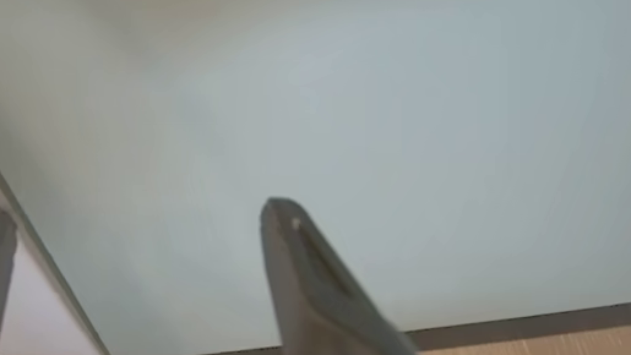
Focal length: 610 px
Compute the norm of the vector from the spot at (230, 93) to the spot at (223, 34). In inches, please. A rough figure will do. about 1 inch
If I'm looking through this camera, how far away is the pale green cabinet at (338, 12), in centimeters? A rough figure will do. about 22 centimeters
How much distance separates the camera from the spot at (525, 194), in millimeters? about 327 millimeters
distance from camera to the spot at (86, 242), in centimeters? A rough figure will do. about 29 centimeters
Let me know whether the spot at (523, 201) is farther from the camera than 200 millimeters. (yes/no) yes
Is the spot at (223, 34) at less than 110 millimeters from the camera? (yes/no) no
